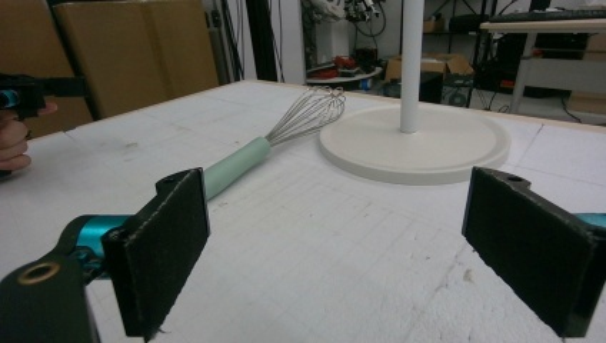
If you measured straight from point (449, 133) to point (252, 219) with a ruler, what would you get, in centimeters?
23.8cm.
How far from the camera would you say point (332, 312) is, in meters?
0.174m.
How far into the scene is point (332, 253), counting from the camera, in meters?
0.214m.
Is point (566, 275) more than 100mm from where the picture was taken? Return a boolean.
False
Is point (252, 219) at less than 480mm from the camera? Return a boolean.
True
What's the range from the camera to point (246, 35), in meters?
1.603m.
